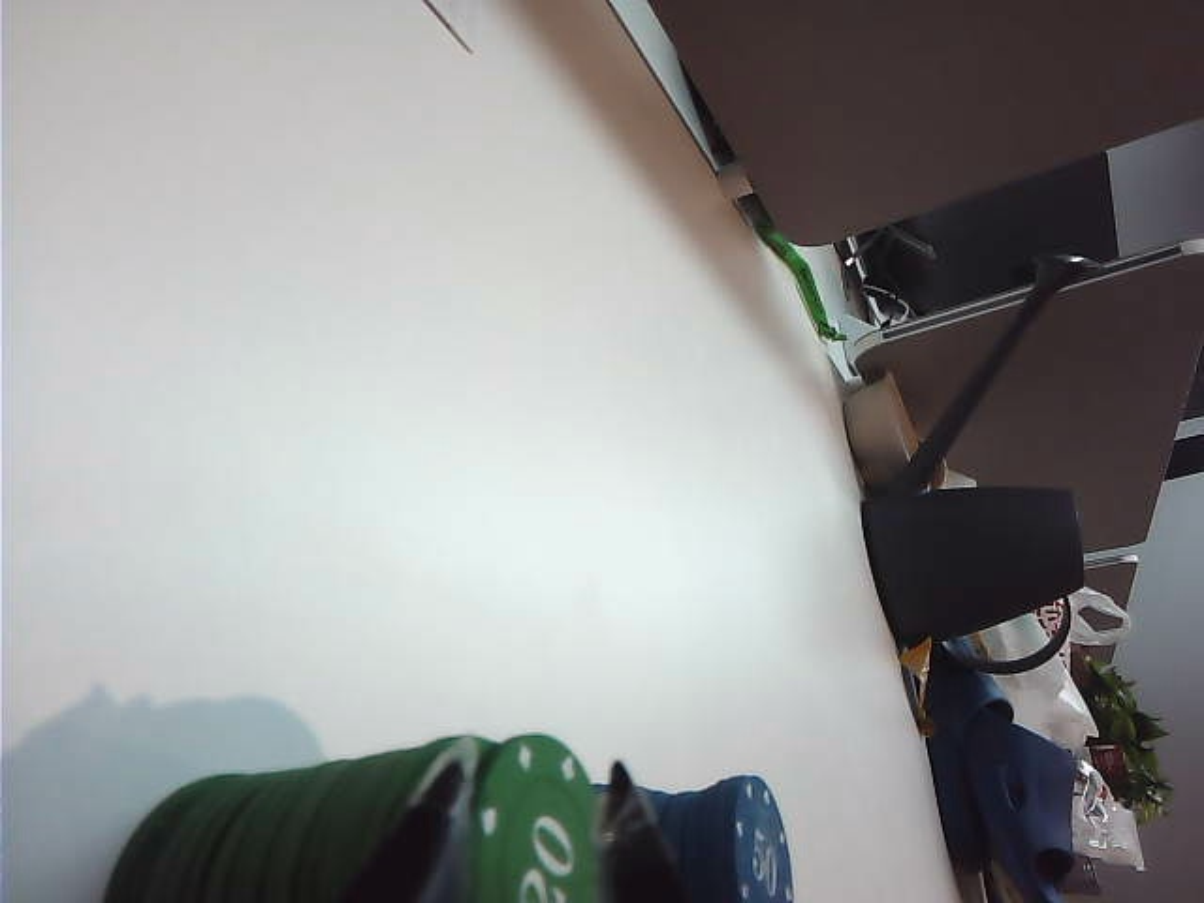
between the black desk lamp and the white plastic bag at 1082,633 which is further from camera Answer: the white plastic bag
